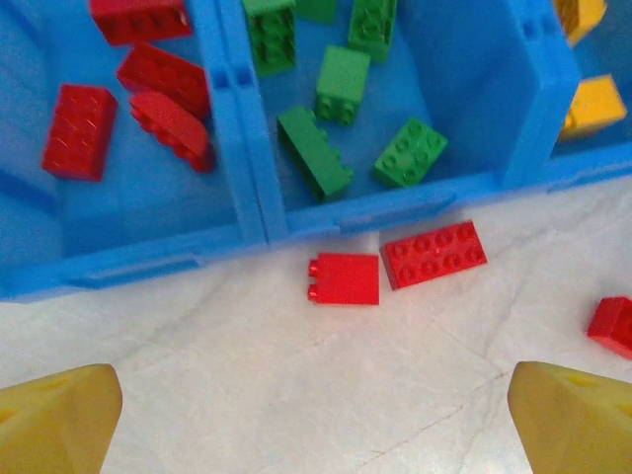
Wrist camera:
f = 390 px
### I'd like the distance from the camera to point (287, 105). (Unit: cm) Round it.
29 centimeters or so.

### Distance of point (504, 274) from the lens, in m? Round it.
Close to 0.28 meters.

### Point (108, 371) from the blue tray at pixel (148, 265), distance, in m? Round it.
About 0.14 meters, straight-line.

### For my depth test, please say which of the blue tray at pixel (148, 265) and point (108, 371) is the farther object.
The blue tray at pixel (148, 265), by depth.

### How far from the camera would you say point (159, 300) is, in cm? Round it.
Estimated at 26 centimeters.

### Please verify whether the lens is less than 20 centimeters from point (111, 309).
no

